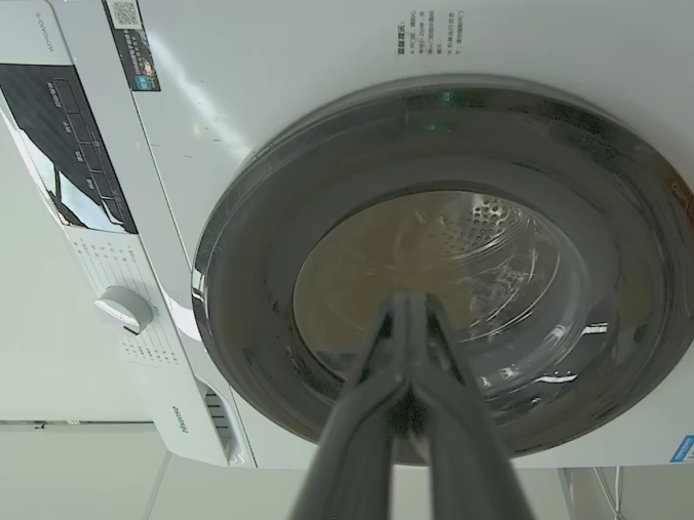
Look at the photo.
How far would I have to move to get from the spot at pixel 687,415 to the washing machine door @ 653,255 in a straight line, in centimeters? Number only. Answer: 31.8
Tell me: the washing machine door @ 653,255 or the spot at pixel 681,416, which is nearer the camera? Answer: washing machine door @ 653,255
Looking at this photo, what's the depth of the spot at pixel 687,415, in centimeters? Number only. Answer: 59.6
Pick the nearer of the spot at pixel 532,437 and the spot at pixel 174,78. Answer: spot at pixel 174,78
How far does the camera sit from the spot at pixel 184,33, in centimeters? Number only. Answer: 38.1
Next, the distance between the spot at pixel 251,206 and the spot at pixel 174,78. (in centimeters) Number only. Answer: 11.0
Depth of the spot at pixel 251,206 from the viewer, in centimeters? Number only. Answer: 41.2
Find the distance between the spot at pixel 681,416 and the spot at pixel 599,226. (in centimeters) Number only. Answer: 35.9
